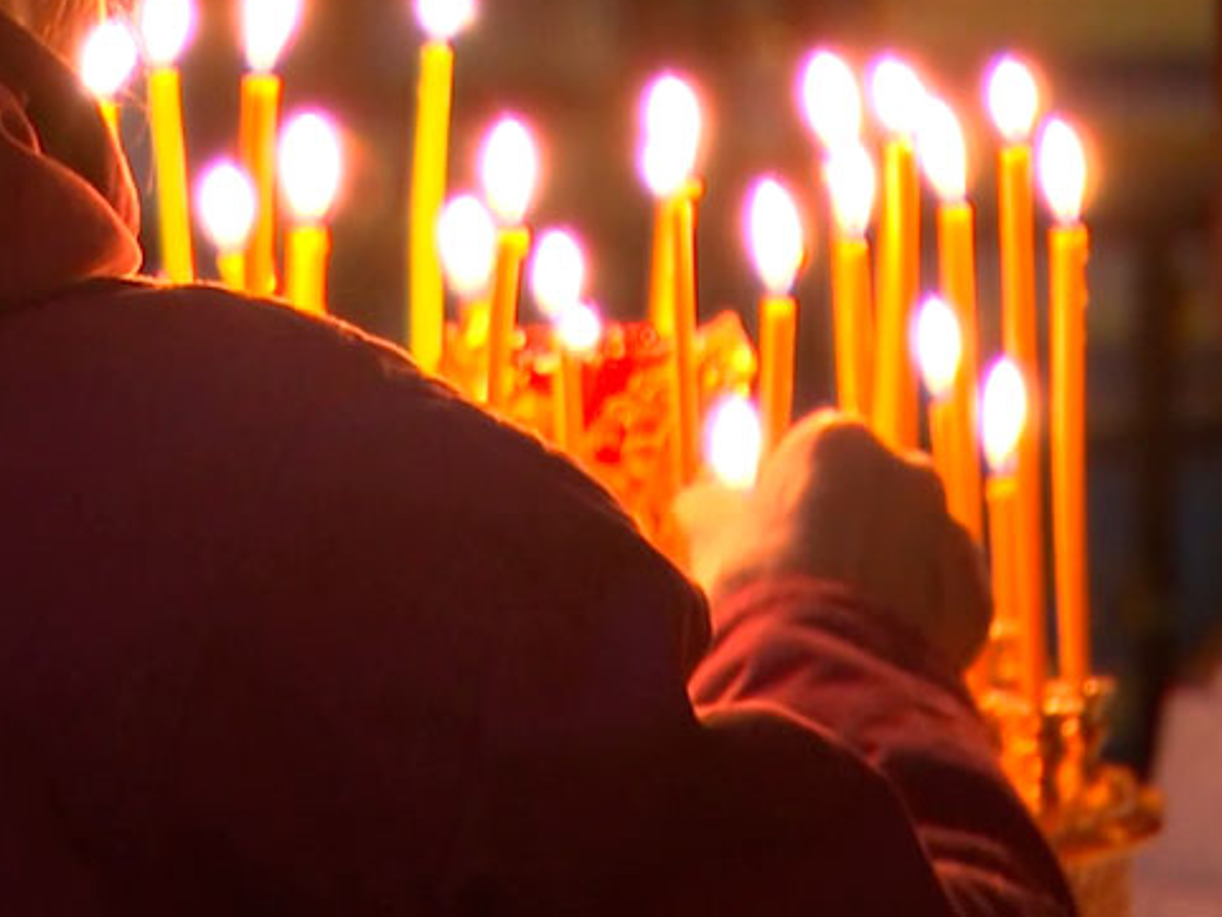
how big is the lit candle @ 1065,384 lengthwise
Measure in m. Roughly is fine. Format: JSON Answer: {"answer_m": 0.2}
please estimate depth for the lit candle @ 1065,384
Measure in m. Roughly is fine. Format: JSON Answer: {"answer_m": 1.7}
